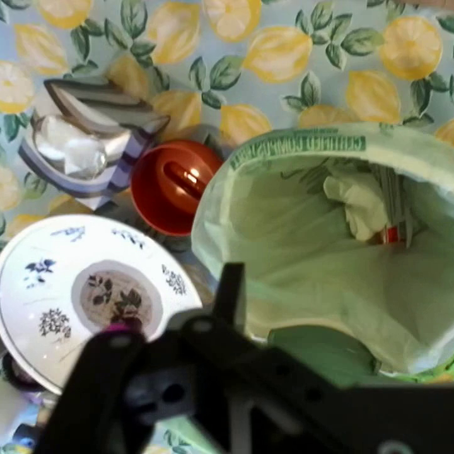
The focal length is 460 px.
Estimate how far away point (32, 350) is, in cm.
76.6
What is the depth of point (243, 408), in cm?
9.5
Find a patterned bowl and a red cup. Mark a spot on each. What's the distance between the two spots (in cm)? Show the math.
Patterned bowl: pixel (87, 276), depth ~ 74.9 cm
Red cup: pixel (173, 171), depth ~ 65.8 cm
Offset in the image plane ~ 22.7 cm
Depth offset = 74.9 - 65.8 = 9.1 cm
Distance = sqrt(offset in the image plane**2 + depth offset**2) = sqrt(22.7**2 + 9.1**2) = 24.5 cm
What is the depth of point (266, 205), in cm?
52.1
